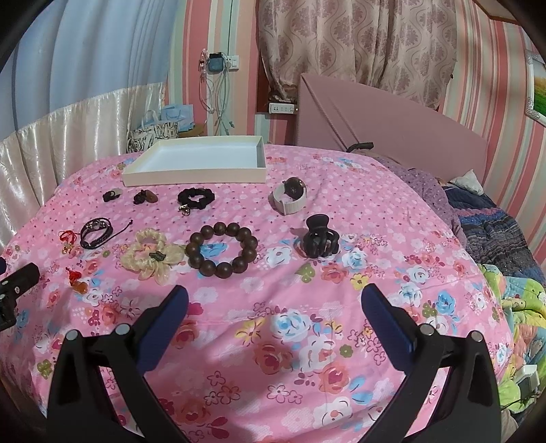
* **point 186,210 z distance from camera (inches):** 12.8
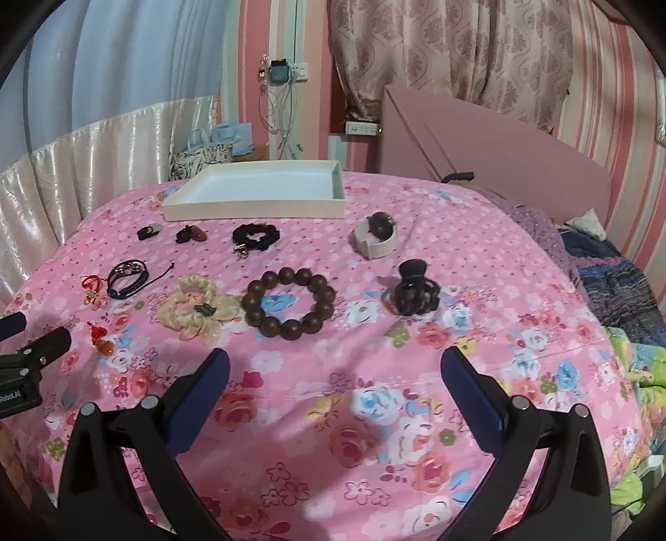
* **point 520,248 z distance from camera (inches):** 14.6
